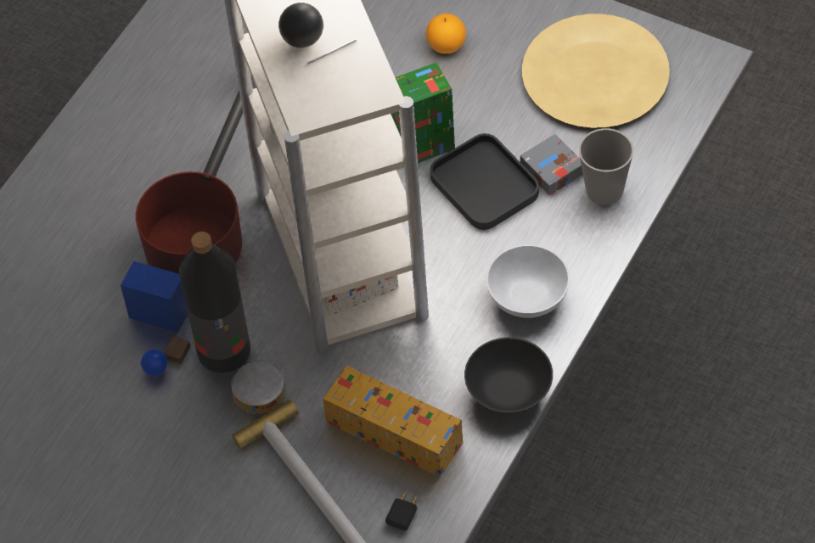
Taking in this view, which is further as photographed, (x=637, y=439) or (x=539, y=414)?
(x=637, y=439)

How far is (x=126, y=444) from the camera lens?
377.4 centimetres

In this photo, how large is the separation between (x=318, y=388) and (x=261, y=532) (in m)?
0.274

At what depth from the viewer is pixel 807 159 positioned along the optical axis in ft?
16.623

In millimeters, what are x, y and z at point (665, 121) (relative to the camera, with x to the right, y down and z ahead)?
(445, -259, 4092)

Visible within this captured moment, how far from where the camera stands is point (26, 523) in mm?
3700

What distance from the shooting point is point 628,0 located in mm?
5345

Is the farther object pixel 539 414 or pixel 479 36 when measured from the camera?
pixel 479 36

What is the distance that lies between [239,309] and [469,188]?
1.668 ft

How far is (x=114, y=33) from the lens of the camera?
17.594 ft

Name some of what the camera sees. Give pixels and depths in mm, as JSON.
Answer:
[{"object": "hammer", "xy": [296, 465], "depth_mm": 3707}, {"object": "can", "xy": [258, 387], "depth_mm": 3782}]

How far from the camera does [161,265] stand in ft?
12.834

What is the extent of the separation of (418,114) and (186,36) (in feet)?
1.750

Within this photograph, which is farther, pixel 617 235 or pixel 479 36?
pixel 479 36

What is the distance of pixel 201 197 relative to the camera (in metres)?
4.010

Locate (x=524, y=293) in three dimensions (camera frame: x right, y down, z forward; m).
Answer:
(0.192, 0.037, 3.897)

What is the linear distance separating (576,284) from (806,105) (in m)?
1.427

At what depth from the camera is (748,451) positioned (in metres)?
4.664
